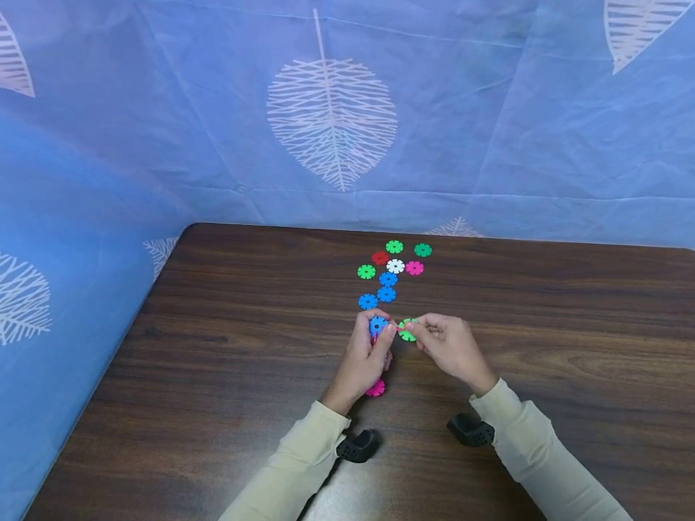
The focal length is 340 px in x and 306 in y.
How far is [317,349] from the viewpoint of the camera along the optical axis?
1.806 ft

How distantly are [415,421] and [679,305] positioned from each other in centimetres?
49.3

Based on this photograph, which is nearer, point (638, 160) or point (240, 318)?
point (638, 160)

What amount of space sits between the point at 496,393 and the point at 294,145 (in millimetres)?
431

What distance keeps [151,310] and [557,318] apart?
0.686 meters

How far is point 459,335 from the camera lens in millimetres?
416

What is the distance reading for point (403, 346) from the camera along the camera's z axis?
546 mm

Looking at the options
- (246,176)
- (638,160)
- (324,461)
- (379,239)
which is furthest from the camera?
(379,239)

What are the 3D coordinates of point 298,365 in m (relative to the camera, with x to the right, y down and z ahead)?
(-0.075, 0.179, 0.535)

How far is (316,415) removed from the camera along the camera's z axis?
0.408 m

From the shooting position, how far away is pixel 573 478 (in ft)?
1.081

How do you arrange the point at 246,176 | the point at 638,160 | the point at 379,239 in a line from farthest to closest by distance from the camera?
1. the point at 379,239
2. the point at 246,176
3. the point at 638,160

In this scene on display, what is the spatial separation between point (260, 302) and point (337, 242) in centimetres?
19.2

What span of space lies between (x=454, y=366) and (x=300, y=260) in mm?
360

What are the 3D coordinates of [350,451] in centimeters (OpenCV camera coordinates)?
(0.3, 25.0, 40.6)

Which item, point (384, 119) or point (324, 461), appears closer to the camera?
point (324, 461)

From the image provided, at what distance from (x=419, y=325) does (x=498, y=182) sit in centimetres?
26.9

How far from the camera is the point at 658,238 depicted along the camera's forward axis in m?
0.583

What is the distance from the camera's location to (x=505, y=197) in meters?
0.541

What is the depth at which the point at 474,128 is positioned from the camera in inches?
16.64

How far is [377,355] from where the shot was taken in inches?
16.89

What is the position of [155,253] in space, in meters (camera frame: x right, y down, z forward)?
(-0.345, -0.013, 0.643)
